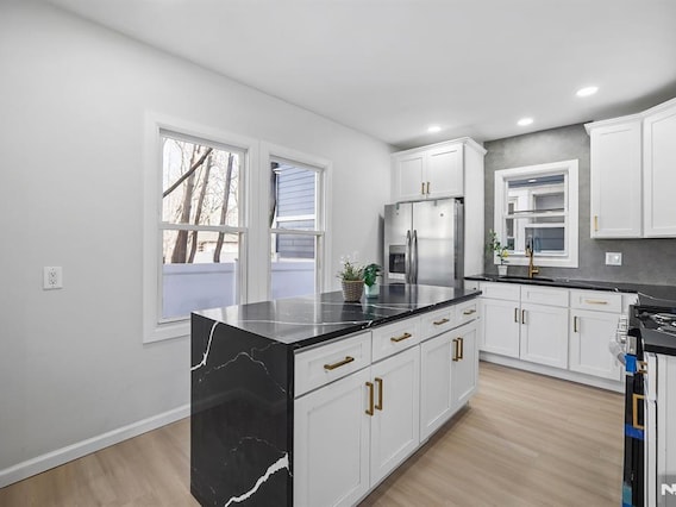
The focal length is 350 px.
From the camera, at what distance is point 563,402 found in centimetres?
284

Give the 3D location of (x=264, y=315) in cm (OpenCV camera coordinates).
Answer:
(-36, 31, 176)

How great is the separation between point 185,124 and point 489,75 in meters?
2.39

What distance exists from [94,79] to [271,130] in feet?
4.40

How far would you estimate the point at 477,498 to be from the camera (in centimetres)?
176

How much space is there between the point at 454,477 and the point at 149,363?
2083mm

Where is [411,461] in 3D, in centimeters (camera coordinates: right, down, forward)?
(44, 124, 207)

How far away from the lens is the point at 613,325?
9.82ft

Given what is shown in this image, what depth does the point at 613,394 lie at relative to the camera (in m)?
3.00

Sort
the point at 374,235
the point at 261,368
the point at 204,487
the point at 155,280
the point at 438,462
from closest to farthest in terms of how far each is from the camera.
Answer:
1. the point at 261,368
2. the point at 204,487
3. the point at 438,462
4. the point at 155,280
5. the point at 374,235

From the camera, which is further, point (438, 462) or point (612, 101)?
point (612, 101)

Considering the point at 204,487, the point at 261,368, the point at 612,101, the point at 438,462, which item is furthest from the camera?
the point at 612,101

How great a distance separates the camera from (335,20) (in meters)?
2.17

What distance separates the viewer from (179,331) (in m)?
2.63

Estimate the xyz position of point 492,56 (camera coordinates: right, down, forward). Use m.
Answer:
(1.11, -1.42, 2.48)

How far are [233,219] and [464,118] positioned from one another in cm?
258

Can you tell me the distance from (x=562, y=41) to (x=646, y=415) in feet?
7.47

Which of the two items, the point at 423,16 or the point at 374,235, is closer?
the point at 423,16

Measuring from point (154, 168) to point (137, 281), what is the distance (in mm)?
787

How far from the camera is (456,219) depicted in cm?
381

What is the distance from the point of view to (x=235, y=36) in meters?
2.36

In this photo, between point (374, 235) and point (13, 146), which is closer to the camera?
point (13, 146)

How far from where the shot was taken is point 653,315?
181 cm
